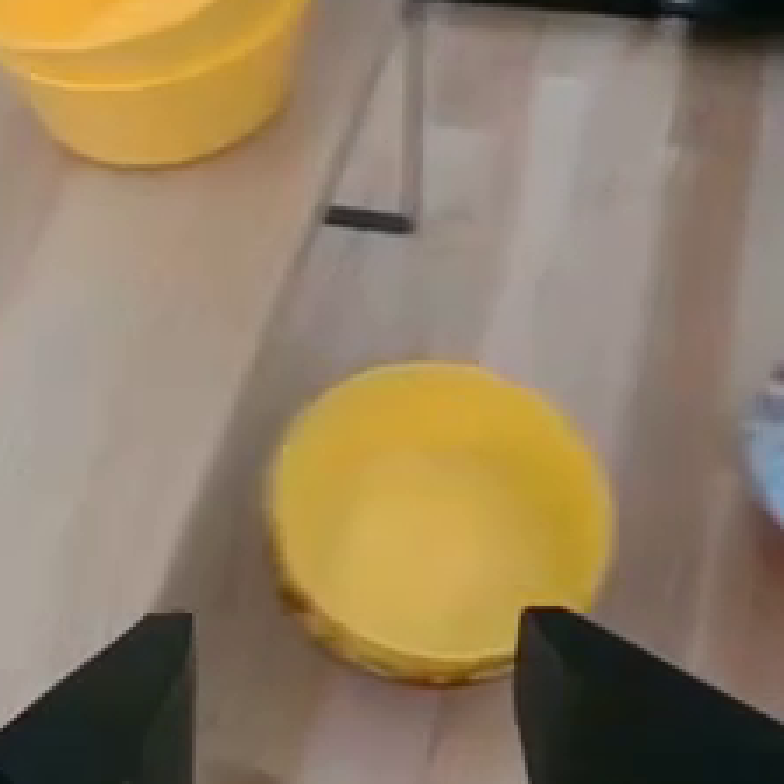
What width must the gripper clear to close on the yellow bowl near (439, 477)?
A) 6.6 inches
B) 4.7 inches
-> B) 4.7 inches
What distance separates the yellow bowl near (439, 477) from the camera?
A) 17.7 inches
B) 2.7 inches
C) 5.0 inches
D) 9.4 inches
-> A) 17.7 inches
